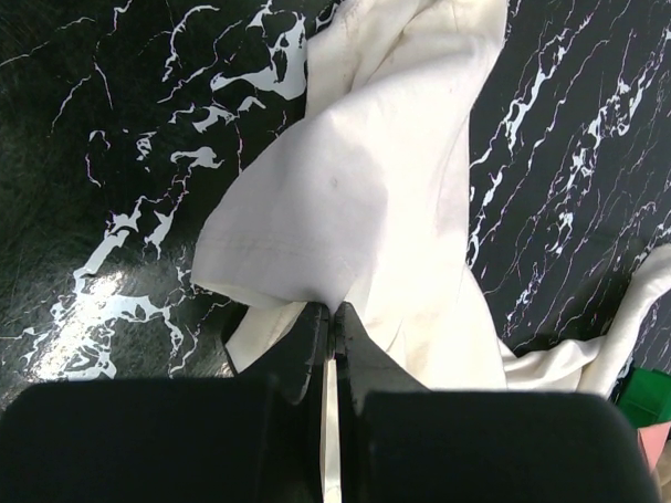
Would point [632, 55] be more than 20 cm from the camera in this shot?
yes
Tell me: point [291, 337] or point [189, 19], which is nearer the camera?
point [291, 337]
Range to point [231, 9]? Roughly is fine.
around 19 cm
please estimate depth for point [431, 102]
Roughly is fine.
around 21 cm
